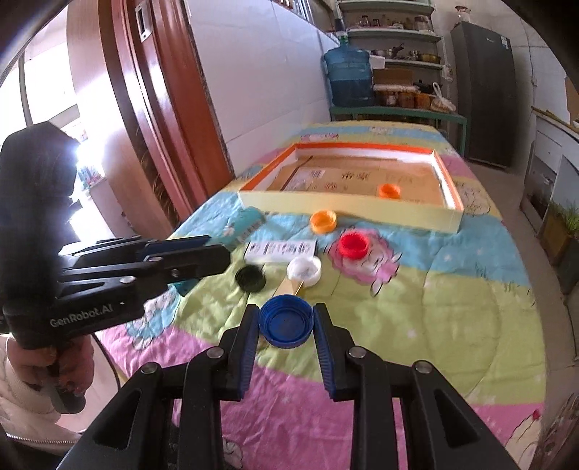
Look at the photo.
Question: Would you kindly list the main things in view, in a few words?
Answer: Gripper, coloured caps, shallow box, patterned tablecloth, water jug, shelves

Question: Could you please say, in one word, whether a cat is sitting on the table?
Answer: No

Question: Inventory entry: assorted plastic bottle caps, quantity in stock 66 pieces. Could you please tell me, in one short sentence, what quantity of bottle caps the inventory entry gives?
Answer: The inventory entry gives 66 pieces.

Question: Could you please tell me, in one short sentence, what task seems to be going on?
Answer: A gripper seems to be picking up or moving a small round blue item.

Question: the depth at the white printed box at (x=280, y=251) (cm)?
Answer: 23.0 centimetres

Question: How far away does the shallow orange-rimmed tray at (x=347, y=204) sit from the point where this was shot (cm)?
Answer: 24.8 centimetres

